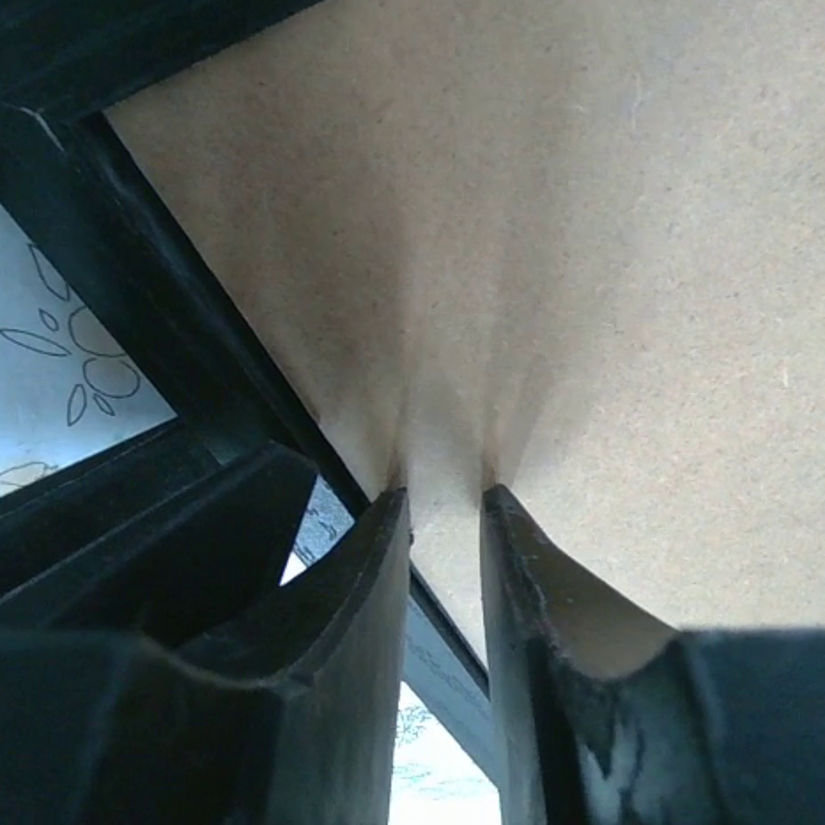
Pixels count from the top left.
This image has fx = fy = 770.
How far is the plain brown fibreboard backing board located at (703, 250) from me, looking through this camera?
around 124 mm
How far does the plain brown fibreboard backing board sit to either side of the jaws?
42 mm right
